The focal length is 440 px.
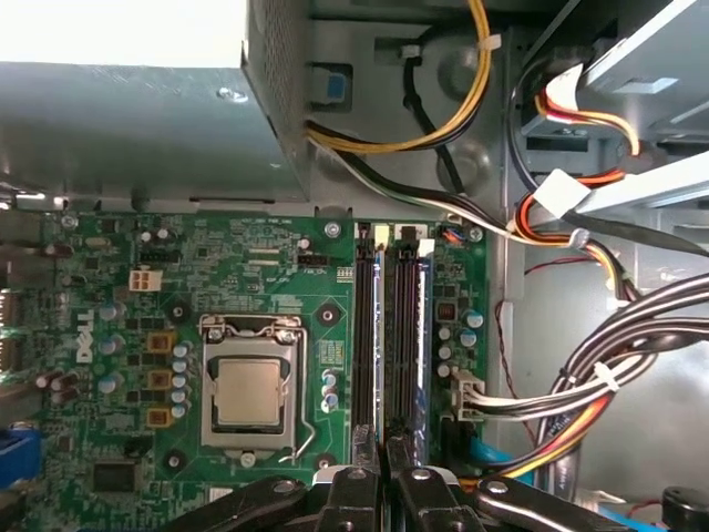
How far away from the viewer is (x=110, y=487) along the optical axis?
21.7cm

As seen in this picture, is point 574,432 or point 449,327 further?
point 449,327

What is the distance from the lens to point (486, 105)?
0.239m

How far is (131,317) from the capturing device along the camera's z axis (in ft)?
0.724

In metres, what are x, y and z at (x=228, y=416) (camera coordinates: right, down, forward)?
(-0.061, 0.071, 0.216)

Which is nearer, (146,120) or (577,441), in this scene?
(146,120)

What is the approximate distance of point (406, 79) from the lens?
9.25 inches

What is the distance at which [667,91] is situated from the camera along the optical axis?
174 millimetres

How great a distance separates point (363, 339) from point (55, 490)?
0.567 feet

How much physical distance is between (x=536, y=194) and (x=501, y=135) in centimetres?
8.7

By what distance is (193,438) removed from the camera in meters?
0.220

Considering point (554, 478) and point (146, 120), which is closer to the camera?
point (146, 120)

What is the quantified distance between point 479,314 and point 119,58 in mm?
184

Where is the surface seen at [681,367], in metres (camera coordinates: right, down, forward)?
(0.187, 0.054, 0.247)

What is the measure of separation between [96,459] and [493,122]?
0.272 metres

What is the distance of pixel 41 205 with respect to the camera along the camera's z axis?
0.736 feet

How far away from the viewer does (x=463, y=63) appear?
238mm

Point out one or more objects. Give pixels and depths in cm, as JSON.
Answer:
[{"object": "processor socket", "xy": [249, 388], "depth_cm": 21.6}]
